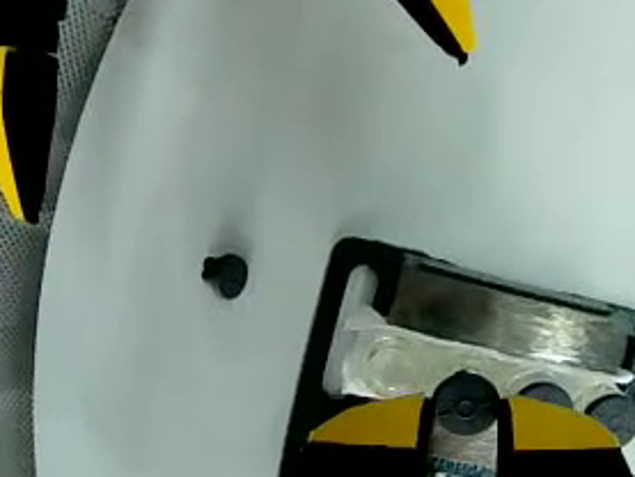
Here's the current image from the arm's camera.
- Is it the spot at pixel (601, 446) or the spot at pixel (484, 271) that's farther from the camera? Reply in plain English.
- The spot at pixel (484, 271), it's more distant.
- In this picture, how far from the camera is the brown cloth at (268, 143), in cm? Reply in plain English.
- I can't see the brown cloth here.
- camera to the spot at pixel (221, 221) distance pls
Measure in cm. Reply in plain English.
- Approximately 20.9 cm.
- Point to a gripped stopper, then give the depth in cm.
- (461, 404), 11.9 cm
